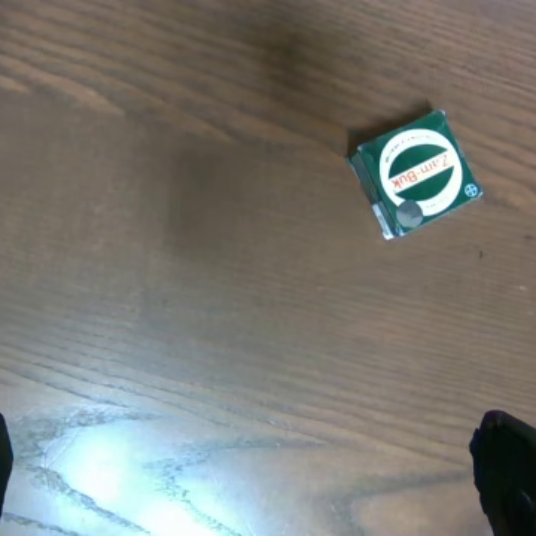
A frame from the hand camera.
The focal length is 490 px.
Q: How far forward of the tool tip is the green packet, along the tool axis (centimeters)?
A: 23.3
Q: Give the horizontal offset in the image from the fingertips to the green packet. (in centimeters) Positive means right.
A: 10.9
